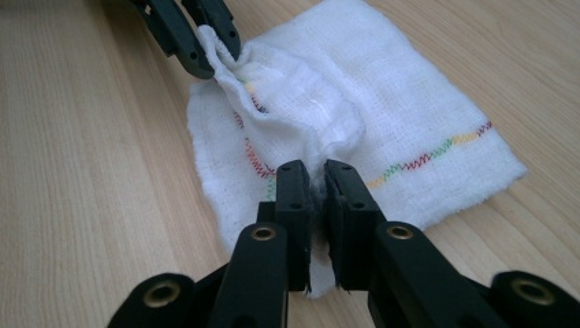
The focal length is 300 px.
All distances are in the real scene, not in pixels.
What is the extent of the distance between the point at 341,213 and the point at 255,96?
0.07 metres

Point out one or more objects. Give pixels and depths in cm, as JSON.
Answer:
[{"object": "cloth", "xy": [383, 116], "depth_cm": 14.1}]

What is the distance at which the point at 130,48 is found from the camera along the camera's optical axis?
0.20 metres

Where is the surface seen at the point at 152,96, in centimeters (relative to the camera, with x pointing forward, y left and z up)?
(18.4, 8.5, 4.2)

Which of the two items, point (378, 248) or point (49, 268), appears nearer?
point (378, 248)

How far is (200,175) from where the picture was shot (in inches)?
5.59

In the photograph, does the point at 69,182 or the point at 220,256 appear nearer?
the point at 220,256

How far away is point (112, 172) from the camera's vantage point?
15.7cm

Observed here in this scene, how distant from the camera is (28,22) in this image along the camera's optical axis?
217mm

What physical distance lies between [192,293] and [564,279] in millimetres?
167

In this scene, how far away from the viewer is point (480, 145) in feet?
0.45

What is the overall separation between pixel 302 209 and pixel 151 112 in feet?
0.47

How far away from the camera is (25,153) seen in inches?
6.34

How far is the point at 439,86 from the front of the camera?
0.481 ft

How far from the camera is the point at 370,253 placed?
0.243 ft

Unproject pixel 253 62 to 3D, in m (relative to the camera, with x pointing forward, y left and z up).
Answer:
(0.144, 0.017, 0.049)

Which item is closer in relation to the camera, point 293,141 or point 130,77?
point 293,141

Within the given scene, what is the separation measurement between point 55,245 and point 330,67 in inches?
6.14
